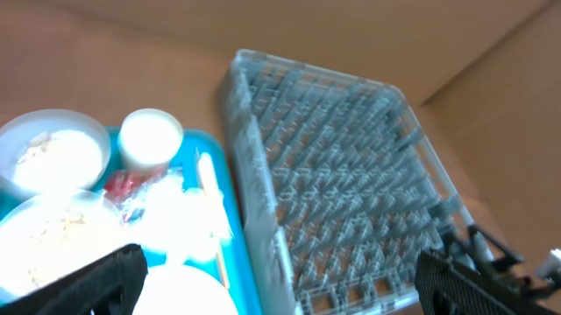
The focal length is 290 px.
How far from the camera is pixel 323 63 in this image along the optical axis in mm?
772

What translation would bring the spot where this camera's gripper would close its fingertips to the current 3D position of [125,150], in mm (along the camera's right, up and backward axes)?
(-195, 43, -263)

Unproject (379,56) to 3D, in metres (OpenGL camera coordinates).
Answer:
(0.276, 0.286, -0.794)

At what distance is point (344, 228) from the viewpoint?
542mm

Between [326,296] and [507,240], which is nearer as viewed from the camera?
[326,296]

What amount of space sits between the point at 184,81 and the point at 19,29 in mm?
265

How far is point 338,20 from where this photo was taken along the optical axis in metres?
0.660

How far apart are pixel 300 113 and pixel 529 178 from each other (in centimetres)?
68.6

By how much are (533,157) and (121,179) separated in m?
1.000

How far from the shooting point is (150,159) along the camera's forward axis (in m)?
0.368

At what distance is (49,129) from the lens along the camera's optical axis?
1.248 feet

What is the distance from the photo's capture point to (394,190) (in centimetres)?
66.9

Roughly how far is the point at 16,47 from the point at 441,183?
2.899 feet

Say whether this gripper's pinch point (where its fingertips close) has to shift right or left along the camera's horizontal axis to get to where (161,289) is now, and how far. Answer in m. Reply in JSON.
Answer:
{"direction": "left", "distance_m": 0.152}

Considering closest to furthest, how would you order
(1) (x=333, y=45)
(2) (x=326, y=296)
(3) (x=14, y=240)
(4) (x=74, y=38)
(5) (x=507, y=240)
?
1. (3) (x=14, y=240)
2. (2) (x=326, y=296)
3. (4) (x=74, y=38)
4. (1) (x=333, y=45)
5. (5) (x=507, y=240)

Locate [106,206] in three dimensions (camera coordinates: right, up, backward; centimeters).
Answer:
(-21.8, -6.1, -35.3)

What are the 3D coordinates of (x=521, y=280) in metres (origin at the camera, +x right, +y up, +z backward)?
(0.313, -0.160, -0.368)

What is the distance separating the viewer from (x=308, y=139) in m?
0.629

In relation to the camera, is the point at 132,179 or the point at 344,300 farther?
the point at 344,300

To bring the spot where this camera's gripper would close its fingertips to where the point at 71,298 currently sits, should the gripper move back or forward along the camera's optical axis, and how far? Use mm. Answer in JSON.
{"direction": "back", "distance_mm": 32}

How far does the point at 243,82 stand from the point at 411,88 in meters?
0.691

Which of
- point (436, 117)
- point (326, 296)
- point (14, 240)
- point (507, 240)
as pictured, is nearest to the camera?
point (14, 240)

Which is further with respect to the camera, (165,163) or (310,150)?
(310,150)

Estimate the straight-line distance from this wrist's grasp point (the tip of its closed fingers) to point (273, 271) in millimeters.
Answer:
319

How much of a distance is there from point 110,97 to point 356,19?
55.1 centimetres

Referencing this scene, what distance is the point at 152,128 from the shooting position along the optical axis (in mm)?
387

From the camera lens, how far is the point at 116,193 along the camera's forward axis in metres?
0.365
